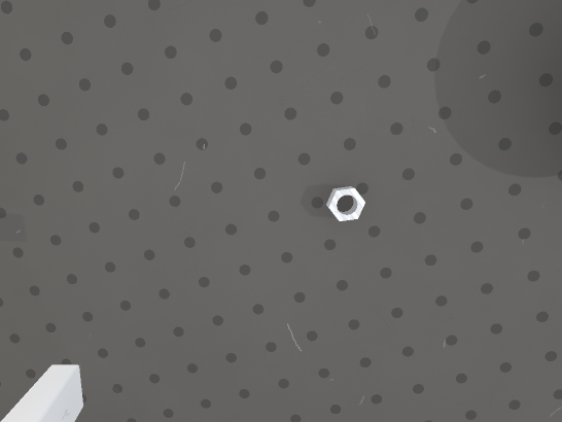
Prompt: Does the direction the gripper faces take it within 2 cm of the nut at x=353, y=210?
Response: no

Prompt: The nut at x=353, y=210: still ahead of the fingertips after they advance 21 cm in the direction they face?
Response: no

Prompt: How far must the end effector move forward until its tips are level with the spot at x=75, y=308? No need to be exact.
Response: Something like 10 cm.

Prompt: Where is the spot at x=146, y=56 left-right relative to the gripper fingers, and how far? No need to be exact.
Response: For the spot at x=146, y=56: 6 cm to the left.

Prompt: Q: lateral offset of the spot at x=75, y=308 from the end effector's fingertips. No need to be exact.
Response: Roughly 10 cm to the left.

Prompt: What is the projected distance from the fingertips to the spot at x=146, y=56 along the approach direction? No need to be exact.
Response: Close to 10 cm.

